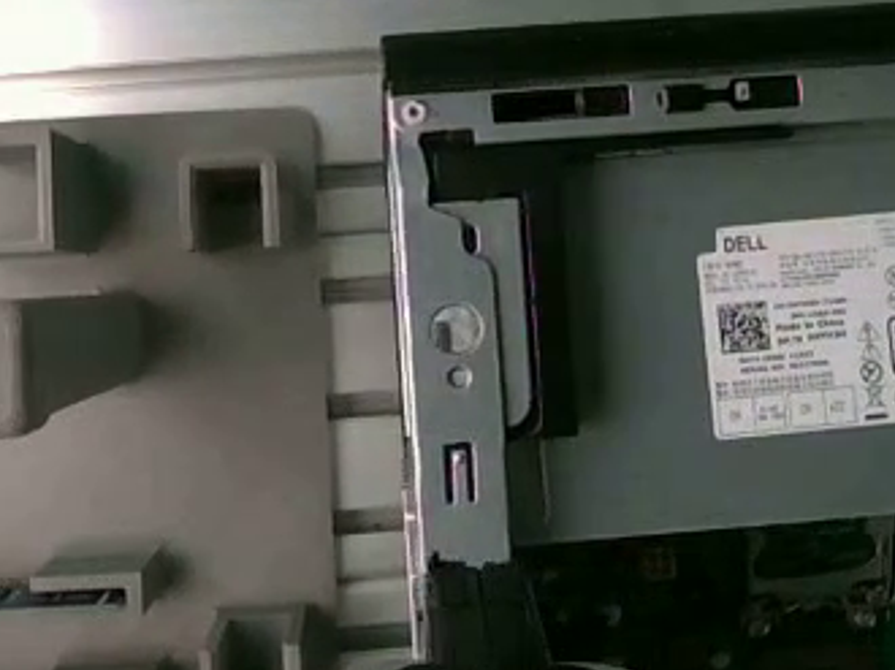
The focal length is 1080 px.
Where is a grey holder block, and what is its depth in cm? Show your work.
Location: (52, 166)
Endpoints: (31, 137), (42, 253)
Apparent size = sqrt((42 - 31)^2 + (253 - 137)^2) = 117 px
Real size: about 3.7 cm
Distance = focal length * real size / apparent size = 1080 * 3.7 / 117 = 34.2 cm
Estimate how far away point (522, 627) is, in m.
0.135
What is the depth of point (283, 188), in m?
0.369
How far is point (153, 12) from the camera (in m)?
0.379
